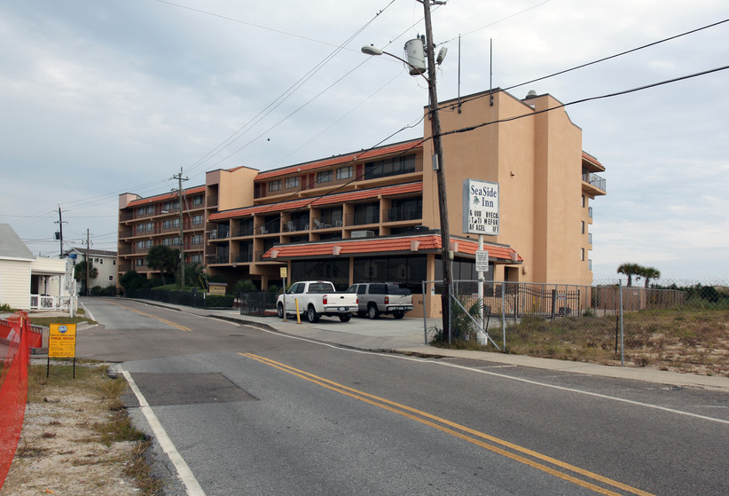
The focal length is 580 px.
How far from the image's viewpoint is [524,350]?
16000 millimetres

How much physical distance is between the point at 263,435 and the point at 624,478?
13.1 feet

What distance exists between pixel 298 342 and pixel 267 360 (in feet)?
18.8

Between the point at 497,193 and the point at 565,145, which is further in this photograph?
the point at 565,145

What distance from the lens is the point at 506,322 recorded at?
18.4 m

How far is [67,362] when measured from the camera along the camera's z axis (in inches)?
566

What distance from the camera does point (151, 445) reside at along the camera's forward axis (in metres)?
6.69

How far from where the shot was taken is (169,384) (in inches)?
431

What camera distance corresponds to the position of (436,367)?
13.3 metres

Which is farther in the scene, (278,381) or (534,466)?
(278,381)

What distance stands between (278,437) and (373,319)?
2470cm

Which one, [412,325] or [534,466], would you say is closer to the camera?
[534,466]

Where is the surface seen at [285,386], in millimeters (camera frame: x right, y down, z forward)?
(-1421, 2479, 10549)

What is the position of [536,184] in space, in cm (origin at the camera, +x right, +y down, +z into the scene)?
(1341, -497, 4498)

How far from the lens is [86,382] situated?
1106 cm

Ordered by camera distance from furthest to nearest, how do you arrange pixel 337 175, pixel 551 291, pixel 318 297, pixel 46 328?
pixel 337 175 → pixel 318 297 → pixel 46 328 → pixel 551 291

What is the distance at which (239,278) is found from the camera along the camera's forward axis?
6635 centimetres

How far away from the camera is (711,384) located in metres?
10.7

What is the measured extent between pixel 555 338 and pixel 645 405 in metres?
9.62

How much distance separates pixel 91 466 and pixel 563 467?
4657 millimetres

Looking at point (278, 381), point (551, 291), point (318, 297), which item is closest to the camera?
point (278, 381)

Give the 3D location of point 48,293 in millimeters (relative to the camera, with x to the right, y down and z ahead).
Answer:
(-27135, 3860, 50476)

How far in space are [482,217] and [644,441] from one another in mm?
13483
